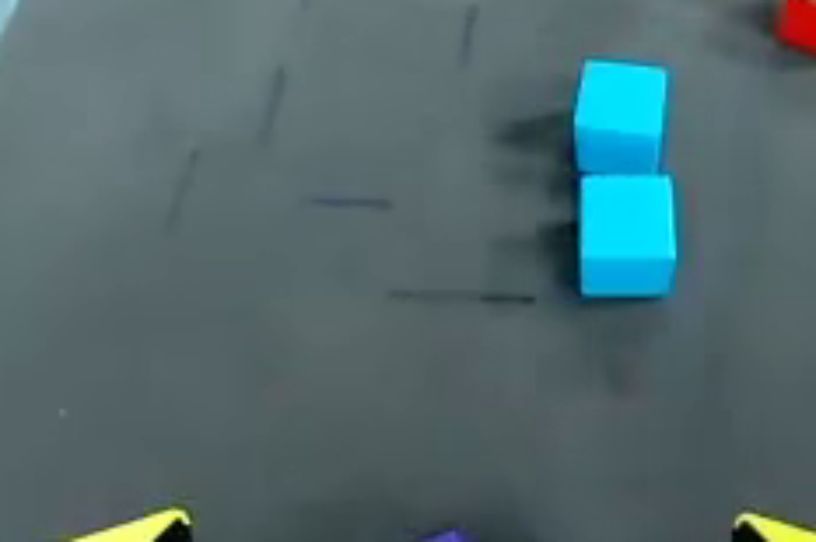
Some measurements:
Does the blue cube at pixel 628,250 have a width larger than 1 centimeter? Yes
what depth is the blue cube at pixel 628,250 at That's 22.3 centimeters.
